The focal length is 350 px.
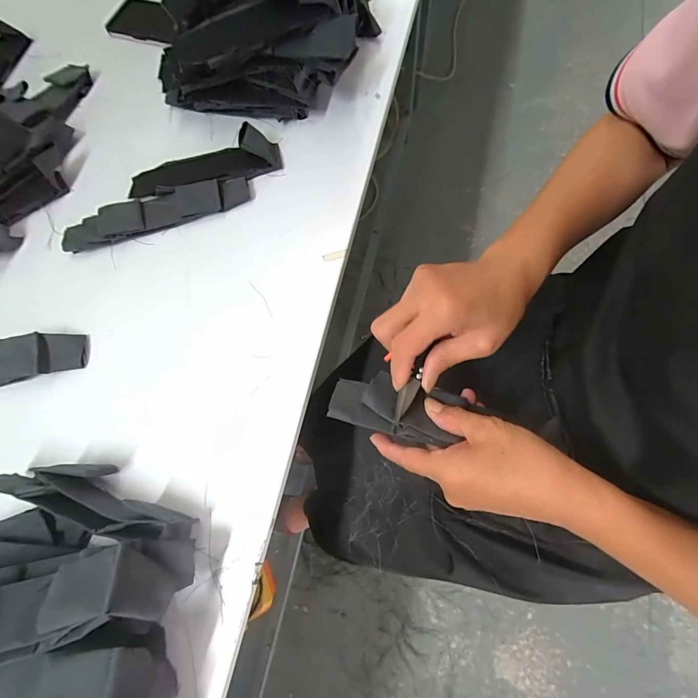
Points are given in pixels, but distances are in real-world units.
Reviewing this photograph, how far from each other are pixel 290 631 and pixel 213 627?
0.83 m

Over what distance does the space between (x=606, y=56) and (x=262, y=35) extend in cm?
182.3

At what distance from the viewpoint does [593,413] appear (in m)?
0.26

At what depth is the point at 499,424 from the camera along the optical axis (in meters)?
0.23

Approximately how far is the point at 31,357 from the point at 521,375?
51.4 cm

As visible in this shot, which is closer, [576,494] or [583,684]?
[576,494]

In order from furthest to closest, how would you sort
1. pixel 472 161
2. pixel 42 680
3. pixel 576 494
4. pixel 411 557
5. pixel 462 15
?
pixel 462 15, pixel 472 161, pixel 411 557, pixel 42 680, pixel 576 494

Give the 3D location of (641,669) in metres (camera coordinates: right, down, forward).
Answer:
(0.754, 0.826, 0.911)

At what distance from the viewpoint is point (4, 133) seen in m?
0.45

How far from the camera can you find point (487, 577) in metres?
0.38

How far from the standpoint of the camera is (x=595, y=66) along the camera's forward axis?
147.2 centimetres

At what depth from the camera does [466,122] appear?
1343 millimetres

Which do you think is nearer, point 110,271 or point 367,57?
point 110,271

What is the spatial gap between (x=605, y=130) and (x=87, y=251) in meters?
0.56

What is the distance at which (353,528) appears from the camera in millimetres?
463

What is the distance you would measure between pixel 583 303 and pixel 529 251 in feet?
0.26

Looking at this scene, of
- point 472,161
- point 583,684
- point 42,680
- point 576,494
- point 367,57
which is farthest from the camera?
point 472,161

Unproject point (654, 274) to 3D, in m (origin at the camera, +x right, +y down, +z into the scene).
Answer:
(0.176, -0.043, 0.204)

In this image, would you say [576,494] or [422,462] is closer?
[576,494]

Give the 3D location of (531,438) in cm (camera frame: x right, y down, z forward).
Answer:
(11.5, 5.7, 22.2)

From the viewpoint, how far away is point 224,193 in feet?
1.47

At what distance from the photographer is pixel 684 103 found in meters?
0.23

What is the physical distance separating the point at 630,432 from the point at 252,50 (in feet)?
1.79
